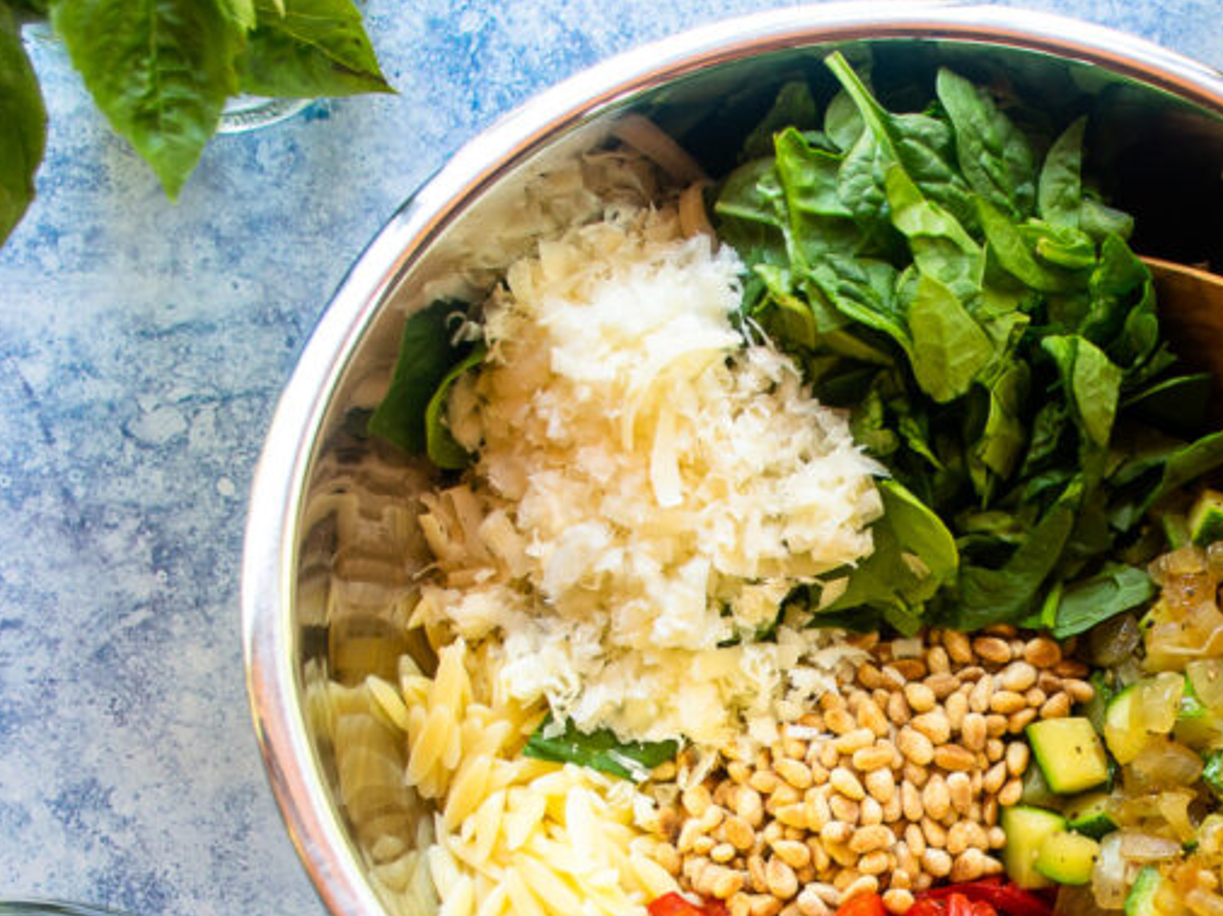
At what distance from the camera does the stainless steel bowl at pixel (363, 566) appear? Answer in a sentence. From the lens, the stainless steel bowl at pixel (363, 566) is about 50.6 cm away.
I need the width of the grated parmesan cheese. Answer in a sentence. From the image, the width of the grated parmesan cheese is estimated at 8.2 cm.
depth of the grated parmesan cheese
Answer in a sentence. The estimated depth of the grated parmesan cheese from the camera is 50.3 cm.
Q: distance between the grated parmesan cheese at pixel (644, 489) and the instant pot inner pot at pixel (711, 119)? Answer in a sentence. The segment joining the grated parmesan cheese at pixel (644, 489) and the instant pot inner pot at pixel (711, 119) has a length of 7.2 cm.
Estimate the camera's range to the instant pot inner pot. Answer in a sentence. The scene depth at the instant pot inner pot is 51.3 cm.
